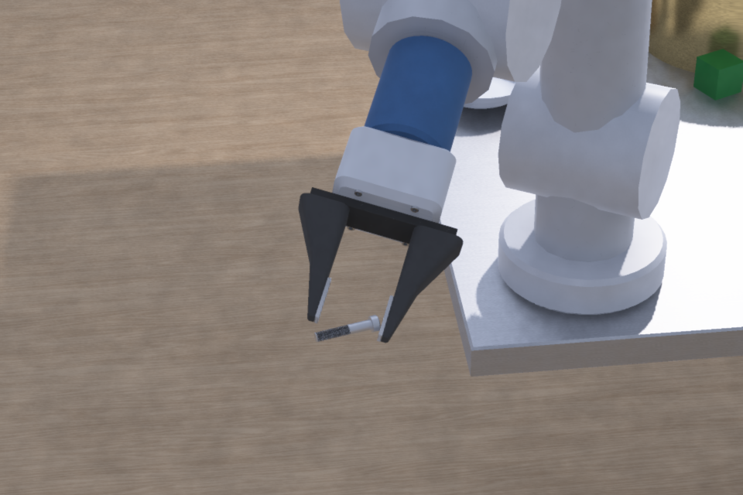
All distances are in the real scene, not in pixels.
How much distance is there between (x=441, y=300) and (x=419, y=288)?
5.259ft

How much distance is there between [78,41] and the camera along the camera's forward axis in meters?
3.27

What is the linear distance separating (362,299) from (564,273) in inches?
49.44

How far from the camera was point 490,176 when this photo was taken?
1425 millimetres

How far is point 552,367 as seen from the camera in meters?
1.23

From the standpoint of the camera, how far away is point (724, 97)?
1.54 meters

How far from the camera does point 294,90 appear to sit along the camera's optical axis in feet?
10.07

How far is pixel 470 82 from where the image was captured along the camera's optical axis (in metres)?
0.98

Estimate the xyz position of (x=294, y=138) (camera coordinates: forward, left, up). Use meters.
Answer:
(2.909, 0.147, 0.207)

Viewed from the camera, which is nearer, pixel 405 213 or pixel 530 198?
pixel 405 213

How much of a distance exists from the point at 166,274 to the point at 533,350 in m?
1.41

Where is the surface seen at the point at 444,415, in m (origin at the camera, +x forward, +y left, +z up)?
(2.234, -0.107, -0.246)

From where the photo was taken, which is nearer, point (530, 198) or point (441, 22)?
point (441, 22)

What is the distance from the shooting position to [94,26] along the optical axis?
332.6 cm

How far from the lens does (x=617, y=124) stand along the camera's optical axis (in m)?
1.17

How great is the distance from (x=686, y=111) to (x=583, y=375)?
0.85 meters

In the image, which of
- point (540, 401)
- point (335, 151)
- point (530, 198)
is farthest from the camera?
point (335, 151)
